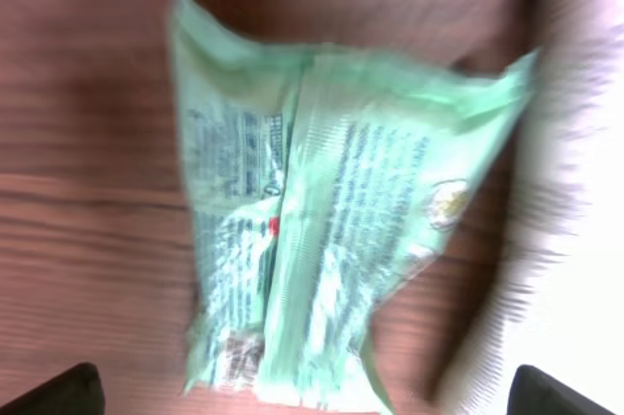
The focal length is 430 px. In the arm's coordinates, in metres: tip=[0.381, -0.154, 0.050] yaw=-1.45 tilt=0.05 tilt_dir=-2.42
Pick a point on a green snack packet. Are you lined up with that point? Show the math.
Green snack packet: pixel (405, 124)
Spot straight below the gripper: (294, 312)
Offset right in the picture ≈ 0.024 m
Offset up in the picture ≈ 0.054 m
Picture right, in the arm's axes = (cos(yaw), sin(yaw)) = (cos(-1.45), sin(-1.45)) = (0.121, -0.993)
Picture up, in the arm's axes = (-sin(yaw), cos(yaw)) = (0.993, 0.121)
Move = offset right · picture right + offset up · picture up = 0.024 · (0.121, -0.993) + 0.054 · (0.993, 0.121) = (0.057, -0.017) m
Target = tip + move = (0.381, -0.154) + (0.057, -0.017) = (0.438, -0.171) m
Distance to move = √(0.057² + (-0.017)²) = 0.059 m
Lined up (within 0.02 m)? 0.059 ≥ 0.02, so no
